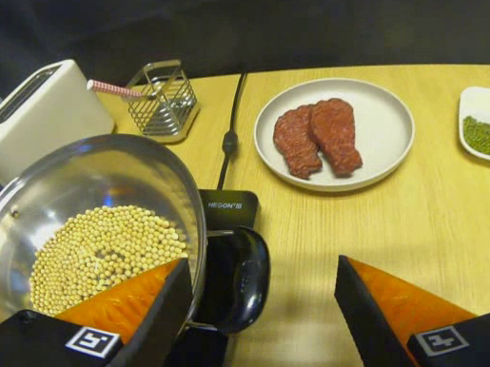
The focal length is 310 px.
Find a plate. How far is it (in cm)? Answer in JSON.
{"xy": [382, 113], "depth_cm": 40.8}
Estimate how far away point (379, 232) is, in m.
0.29
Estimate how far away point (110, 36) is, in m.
0.54
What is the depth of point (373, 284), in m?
0.11
